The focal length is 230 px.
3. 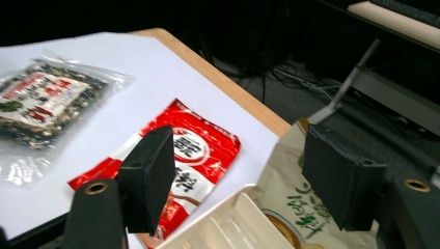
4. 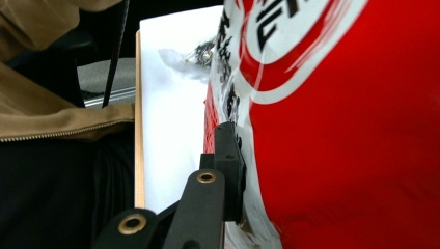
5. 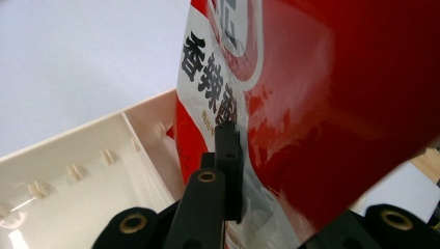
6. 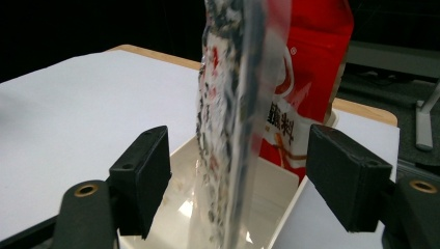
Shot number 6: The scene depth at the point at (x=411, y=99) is 1593 mm.
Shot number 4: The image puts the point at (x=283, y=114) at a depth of 65 mm.
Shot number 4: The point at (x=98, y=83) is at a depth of 1461 mm.
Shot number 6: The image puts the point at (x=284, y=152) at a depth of 213 mm.
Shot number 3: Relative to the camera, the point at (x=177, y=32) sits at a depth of 1463 mm.
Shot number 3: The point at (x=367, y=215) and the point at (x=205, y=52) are 1657 mm apart.
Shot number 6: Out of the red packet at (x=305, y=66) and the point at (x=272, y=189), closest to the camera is the red packet at (x=305, y=66).
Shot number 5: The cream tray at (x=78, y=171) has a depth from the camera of 176 mm.
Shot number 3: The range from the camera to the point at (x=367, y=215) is 70 mm.
